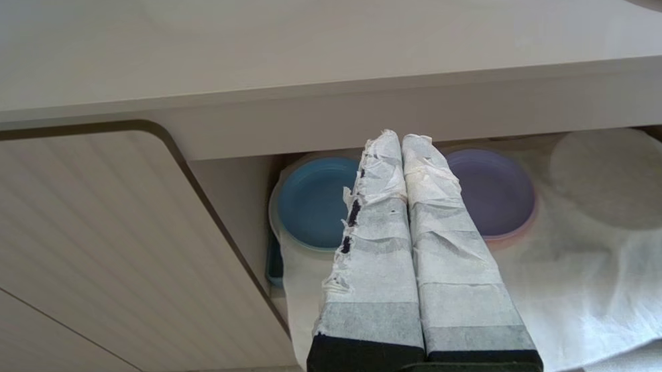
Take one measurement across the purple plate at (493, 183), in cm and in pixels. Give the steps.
Physical size ≈ 17.4 cm
Edges: (480, 149), (514, 232)
Apparent size = √((514 − 480)² + (232 − 149)²) = 90 px
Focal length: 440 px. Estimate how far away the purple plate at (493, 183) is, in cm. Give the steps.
Distance = focal length × physical size ÷ apparent size = 440 × 17.4 ÷ 90 = 85.1 cm
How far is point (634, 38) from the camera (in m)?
0.405
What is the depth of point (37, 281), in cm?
67.7
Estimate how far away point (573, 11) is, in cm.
44.0
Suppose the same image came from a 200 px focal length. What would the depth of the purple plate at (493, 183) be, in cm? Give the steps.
Distance = focal length × physical size ÷ apparent size = 200 × 17.4 ÷ 90 = 38.7 cm
